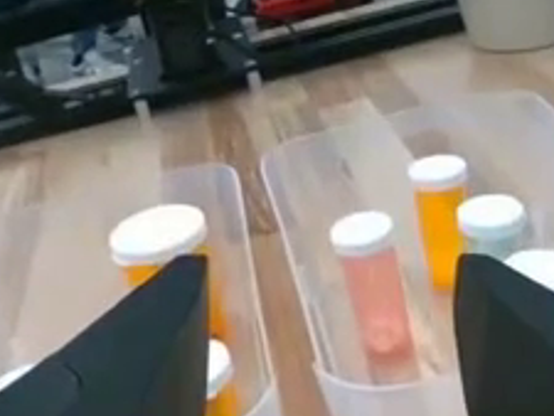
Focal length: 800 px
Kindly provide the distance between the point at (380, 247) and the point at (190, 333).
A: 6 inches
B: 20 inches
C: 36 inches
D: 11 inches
D
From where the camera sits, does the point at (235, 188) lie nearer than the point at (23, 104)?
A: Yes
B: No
A
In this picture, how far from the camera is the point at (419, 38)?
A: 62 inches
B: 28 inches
B
